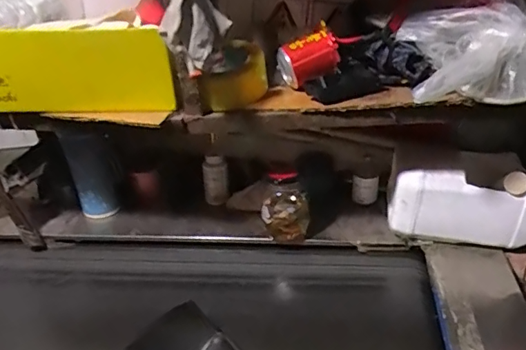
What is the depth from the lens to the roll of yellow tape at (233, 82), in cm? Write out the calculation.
Edges: (232, 40), (232, 109)
Physical span parallel to the image plane ≈ 10.4 cm
Span in pixels = 109 − 40 = 69 px
Focal length ≈ 500 px
Distance from the camera = focal length × physical span / span in pixels = 500 × 10.4 / 69 = 75.4 cm
